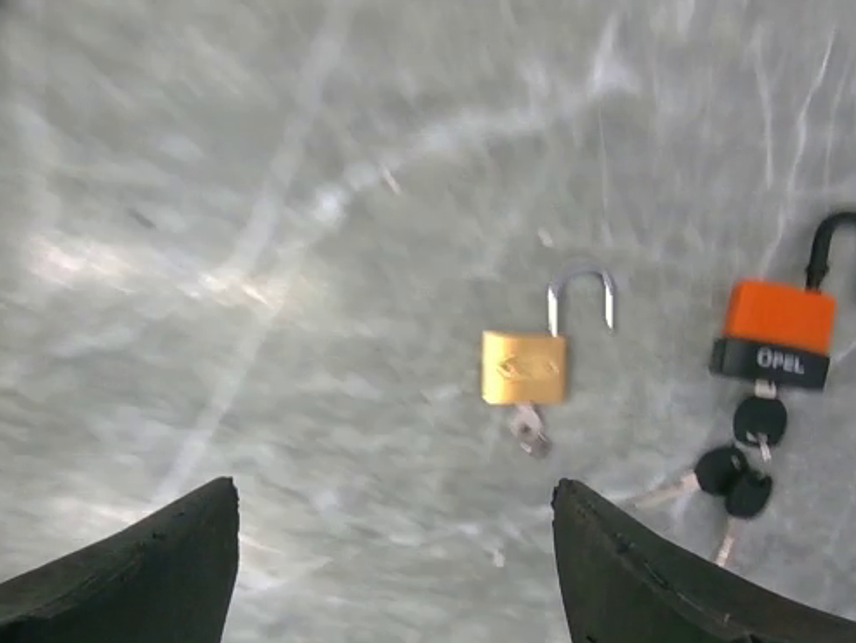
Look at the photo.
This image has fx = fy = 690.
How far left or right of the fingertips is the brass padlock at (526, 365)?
Right 2.1 inches.
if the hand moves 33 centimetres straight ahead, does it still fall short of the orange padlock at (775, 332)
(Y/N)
N.
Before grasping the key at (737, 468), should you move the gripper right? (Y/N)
Y.
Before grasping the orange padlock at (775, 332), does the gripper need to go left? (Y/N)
N.
